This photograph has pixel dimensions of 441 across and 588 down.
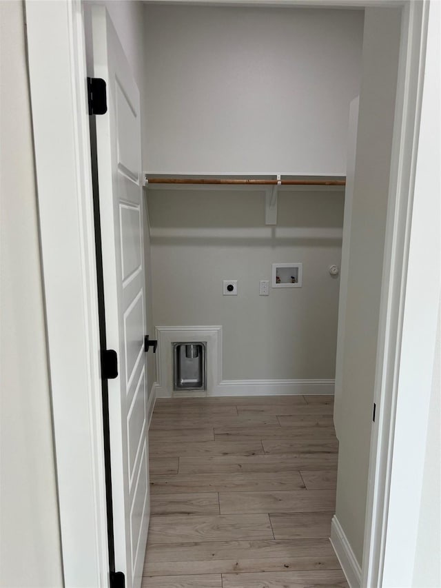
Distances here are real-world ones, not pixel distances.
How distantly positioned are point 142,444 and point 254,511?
76 centimetres

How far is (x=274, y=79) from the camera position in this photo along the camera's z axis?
9.96ft

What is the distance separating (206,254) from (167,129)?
3.18 feet

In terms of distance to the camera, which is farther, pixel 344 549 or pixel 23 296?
pixel 344 549

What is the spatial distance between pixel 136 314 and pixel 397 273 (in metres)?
0.91

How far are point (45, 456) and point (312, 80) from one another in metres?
3.06

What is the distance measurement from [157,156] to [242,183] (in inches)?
28.1

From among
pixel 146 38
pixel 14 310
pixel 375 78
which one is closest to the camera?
pixel 14 310

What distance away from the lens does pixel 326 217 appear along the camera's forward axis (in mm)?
3215

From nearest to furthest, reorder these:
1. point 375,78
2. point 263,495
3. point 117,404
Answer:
point 117,404 → point 375,78 → point 263,495

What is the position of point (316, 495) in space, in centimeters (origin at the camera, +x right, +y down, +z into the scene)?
(51, 107, 219)

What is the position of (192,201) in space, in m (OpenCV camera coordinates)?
(-0.21, -0.70, 3.14)

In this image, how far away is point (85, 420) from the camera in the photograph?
1.01 m

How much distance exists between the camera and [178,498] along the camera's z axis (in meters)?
2.16

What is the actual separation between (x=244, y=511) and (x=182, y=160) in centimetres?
236

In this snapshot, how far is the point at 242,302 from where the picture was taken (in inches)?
129

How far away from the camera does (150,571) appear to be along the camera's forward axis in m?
1.71

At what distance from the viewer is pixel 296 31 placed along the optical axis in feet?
9.82

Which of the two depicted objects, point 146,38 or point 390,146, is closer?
point 390,146

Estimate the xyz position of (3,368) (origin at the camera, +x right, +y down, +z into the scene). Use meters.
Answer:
(-0.41, 0.14, 0.77)

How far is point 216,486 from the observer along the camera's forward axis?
7.43ft

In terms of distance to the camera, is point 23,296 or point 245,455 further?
point 245,455

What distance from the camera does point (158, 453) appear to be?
102 inches
